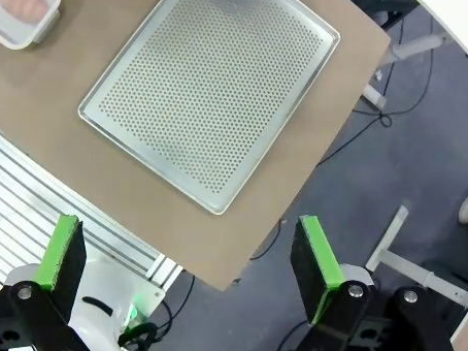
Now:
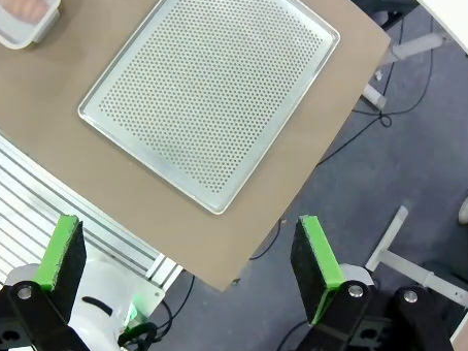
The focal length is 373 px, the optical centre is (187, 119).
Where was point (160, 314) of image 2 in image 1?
[160, 314]
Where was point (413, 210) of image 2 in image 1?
[414, 209]
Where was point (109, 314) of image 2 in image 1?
[109, 314]
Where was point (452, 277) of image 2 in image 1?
[452, 277]
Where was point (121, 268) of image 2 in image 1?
[121, 269]
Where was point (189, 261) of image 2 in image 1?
[189, 261]
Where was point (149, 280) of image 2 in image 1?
[150, 280]
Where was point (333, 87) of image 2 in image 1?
[333, 87]
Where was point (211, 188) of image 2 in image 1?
[212, 188]
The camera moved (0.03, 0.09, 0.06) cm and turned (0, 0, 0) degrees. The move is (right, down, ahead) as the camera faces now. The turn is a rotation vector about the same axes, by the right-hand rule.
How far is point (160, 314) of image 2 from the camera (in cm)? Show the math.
Match in image 1: (160, 314)
Lens distortion: too large to triangulate
Depth ≈ 149.5 cm
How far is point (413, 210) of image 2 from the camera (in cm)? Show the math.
Match in image 1: (414, 209)
Lens distortion: too large to triangulate
Depth ≈ 161.0 cm
